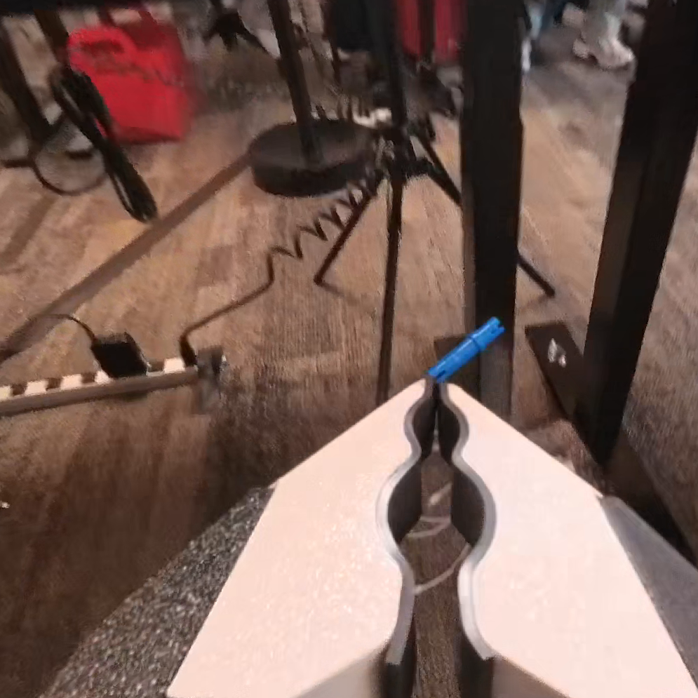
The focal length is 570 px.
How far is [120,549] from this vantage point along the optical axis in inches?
34.90

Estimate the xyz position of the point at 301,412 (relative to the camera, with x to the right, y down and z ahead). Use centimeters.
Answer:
(-7.6, 12.6, 105.1)

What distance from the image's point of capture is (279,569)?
0.079 meters

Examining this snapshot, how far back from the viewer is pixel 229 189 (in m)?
1.839

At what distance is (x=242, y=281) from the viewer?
1.431 meters

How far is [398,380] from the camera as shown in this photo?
3.496 feet

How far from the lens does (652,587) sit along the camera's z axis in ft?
0.223

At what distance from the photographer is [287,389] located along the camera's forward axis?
1104 millimetres

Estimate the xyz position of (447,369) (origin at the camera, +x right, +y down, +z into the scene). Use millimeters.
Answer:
(27, 7, 147)

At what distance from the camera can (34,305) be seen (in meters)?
1.480

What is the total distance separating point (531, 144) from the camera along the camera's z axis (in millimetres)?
1815
